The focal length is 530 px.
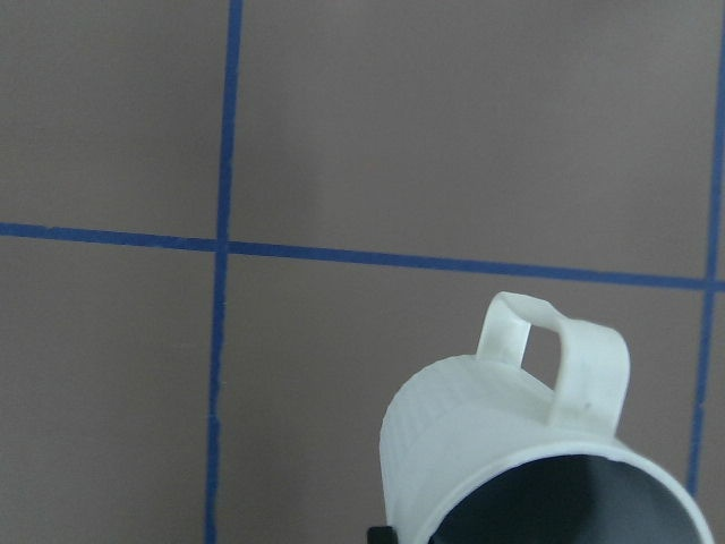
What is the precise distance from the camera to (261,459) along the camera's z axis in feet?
1.39

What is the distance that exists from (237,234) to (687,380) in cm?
38.9

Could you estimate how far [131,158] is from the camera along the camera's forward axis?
0.41m

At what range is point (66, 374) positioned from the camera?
0.42 metres

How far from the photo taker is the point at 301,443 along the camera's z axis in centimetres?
42.5

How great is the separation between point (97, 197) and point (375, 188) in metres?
0.22

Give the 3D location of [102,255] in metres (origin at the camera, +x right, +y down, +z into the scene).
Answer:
(-0.204, -0.015, 0.413)

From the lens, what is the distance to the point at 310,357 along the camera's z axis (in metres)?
0.42

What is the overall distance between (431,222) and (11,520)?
41.1cm

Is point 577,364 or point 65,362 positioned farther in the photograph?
point 65,362

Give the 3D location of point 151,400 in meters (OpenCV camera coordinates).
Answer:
(-0.168, 0.100, 0.419)

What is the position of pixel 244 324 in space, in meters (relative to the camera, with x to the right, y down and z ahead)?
(-0.095, 0.039, 0.419)

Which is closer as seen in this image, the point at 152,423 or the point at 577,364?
the point at 577,364

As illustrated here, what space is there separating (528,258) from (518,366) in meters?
0.22

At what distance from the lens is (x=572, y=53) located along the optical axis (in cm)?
42.1

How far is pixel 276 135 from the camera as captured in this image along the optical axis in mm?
414

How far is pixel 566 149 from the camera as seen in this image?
1.393ft

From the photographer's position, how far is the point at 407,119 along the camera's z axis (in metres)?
0.42

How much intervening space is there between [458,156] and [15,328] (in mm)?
375

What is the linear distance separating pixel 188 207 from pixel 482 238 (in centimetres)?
23.4
